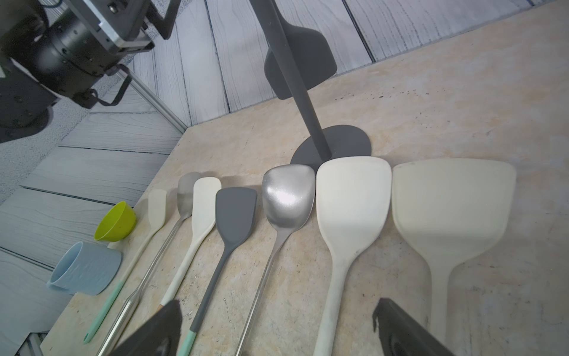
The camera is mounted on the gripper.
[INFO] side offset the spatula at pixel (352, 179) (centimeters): right 8
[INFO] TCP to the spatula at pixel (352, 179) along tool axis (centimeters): 16
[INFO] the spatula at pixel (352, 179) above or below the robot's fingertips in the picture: above
